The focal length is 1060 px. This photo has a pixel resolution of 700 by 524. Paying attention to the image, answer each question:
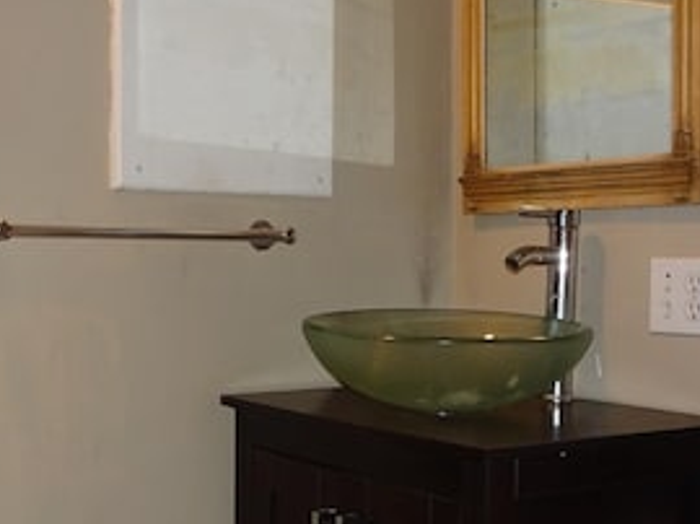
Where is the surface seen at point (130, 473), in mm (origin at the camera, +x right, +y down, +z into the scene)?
(-355, 342, 1694)

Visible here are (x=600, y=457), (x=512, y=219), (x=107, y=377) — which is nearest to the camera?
(x=600, y=457)

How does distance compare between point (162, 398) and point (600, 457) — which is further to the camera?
point (162, 398)

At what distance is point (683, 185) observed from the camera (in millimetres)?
1653

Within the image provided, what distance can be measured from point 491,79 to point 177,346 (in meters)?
0.76

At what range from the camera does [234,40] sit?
1.79 m

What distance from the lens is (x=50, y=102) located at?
1620 millimetres

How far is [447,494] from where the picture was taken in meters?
1.34

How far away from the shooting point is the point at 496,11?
199cm

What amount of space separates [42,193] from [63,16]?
272 mm

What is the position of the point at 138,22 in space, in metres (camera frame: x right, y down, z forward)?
(-0.33, -0.38, 1.69)

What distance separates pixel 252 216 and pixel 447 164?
45 centimetres

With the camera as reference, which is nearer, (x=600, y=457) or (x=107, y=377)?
(x=600, y=457)

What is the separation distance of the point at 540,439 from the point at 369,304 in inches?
26.5

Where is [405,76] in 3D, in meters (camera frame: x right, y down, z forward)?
(0.10, -0.35, 2.03)

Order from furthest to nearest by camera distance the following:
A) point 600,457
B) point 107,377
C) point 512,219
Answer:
point 512,219 > point 107,377 > point 600,457

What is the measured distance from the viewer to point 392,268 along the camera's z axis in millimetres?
2010

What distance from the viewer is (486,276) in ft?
6.63

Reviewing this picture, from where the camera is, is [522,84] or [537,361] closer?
[537,361]

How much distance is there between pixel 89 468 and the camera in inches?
65.1

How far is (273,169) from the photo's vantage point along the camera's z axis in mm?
1849

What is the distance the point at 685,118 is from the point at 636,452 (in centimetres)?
53

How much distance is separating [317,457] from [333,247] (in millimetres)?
484
